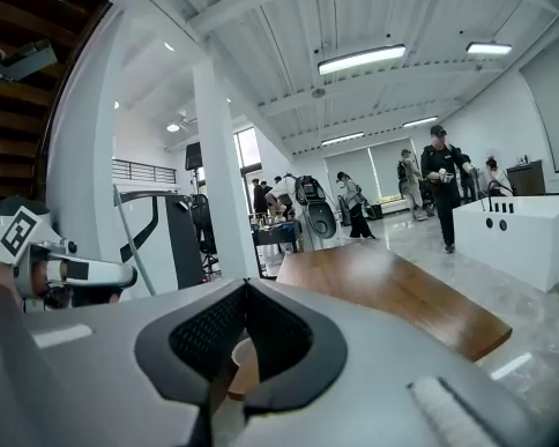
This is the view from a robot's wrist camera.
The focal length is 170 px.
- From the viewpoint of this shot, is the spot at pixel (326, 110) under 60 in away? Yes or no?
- no
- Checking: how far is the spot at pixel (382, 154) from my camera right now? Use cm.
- 440.0 cm
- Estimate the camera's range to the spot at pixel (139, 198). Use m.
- 0.942 m
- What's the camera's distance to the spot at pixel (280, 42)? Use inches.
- 53.7 in
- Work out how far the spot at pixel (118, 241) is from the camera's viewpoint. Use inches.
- 23.3 in
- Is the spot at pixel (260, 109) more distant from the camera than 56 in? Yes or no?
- yes
